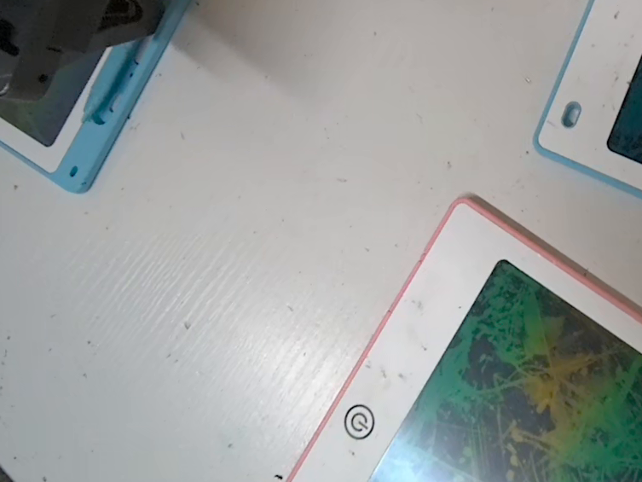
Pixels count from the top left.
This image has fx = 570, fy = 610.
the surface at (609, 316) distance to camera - 20 cm
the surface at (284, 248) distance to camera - 27 cm
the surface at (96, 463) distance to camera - 30 cm
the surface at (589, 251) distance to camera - 21 cm
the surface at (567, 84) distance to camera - 22 cm
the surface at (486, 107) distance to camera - 23 cm
